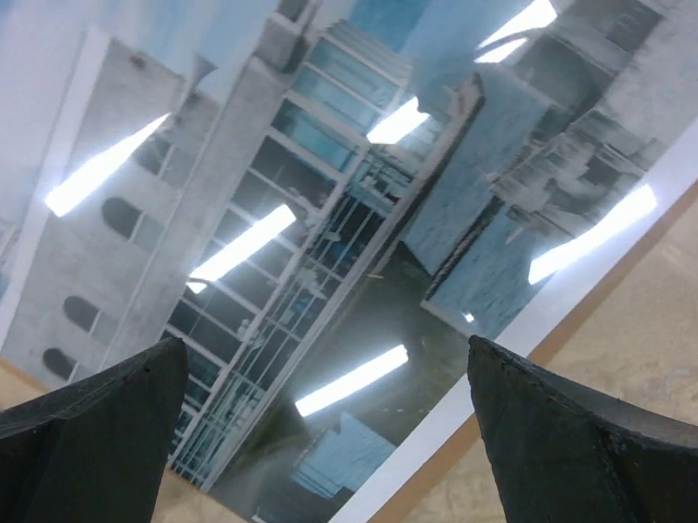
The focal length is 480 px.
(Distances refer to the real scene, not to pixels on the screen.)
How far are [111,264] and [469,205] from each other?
0.164 metres

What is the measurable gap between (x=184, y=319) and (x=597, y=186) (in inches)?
7.17

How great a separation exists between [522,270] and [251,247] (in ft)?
0.366

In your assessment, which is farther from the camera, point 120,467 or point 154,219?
point 154,219

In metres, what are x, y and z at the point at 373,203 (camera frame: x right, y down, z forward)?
(0.009, -0.023, 0.188)

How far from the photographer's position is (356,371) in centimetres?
21.3

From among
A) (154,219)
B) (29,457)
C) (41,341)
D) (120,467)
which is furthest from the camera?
(41,341)

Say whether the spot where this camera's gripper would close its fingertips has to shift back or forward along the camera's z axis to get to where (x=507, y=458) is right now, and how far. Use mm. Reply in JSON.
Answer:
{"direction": "back", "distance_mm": 34}

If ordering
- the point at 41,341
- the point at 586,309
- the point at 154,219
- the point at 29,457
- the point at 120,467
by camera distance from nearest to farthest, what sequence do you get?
the point at 29,457 < the point at 120,467 < the point at 586,309 < the point at 154,219 < the point at 41,341

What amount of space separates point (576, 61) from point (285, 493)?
232mm

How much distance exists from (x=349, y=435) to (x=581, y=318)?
0.115m

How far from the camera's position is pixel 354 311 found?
0.669 feet

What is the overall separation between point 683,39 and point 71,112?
0.755 feet

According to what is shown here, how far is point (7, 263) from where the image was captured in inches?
9.08

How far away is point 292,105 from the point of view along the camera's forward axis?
18.2 cm

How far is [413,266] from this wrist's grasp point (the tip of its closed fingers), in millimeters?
62

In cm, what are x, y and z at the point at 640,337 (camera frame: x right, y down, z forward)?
(11.4, 3.0, 18.7)

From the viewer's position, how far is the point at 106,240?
216mm

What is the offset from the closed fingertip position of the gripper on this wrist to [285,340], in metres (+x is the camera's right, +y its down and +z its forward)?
(-0.022, 0.008, 0.067)

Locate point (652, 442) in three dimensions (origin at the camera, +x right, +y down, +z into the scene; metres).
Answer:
(0.042, 0.025, 0.066)

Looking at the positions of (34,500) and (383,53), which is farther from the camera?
(383,53)

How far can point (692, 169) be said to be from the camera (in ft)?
0.537

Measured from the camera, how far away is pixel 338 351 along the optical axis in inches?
8.32

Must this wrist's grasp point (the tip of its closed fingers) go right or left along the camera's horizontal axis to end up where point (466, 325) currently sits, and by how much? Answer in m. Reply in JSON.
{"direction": "right", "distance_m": 0.055}

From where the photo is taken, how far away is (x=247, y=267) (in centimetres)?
20.7

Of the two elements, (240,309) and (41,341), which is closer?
(240,309)

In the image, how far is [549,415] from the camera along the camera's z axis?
93mm
